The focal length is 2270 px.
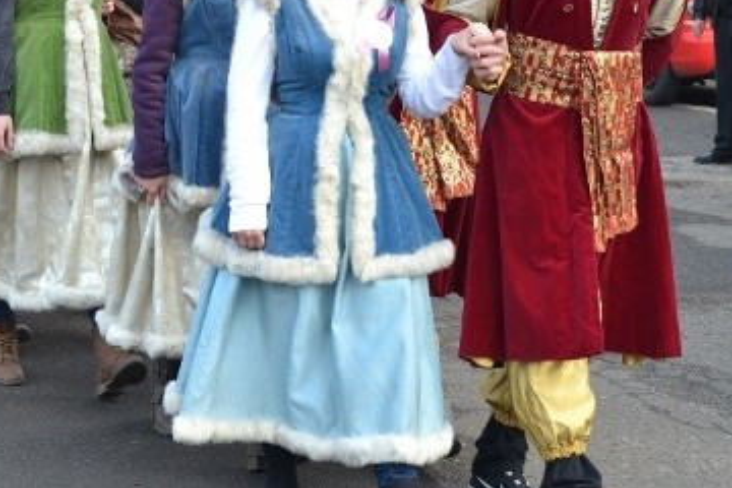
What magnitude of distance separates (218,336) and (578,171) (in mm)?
1082

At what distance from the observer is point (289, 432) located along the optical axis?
6.19 meters

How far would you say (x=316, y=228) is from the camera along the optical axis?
6121 millimetres

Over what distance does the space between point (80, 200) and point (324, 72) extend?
7.58ft

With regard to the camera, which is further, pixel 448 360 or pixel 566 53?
pixel 448 360

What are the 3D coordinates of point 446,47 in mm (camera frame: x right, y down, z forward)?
(211, -516, 5975)

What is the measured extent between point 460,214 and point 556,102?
1.15 m

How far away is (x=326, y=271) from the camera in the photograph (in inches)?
240

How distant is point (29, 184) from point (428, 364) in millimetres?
2649

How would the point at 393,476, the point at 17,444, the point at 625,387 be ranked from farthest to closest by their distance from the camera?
the point at 625,387 → the point at 17,444 → the point at 393,476

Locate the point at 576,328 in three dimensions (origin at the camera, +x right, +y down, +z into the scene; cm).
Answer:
(56, 22, 611)

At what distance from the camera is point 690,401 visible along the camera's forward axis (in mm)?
8481

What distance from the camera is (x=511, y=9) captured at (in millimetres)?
6183

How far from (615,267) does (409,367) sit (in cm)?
71

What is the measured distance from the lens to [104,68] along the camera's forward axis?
27.2 ft

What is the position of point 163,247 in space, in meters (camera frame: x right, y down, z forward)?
(-0.65, 0.01, 7.34)

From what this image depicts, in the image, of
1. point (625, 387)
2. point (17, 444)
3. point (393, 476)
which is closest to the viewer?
point (393, 476)

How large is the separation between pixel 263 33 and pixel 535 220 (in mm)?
900

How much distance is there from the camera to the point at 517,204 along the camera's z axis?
6133 millimetres

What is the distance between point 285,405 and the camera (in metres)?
6.23

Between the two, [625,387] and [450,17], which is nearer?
[450,17]

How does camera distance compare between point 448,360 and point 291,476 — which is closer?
point 291,476

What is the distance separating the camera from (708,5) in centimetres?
1754
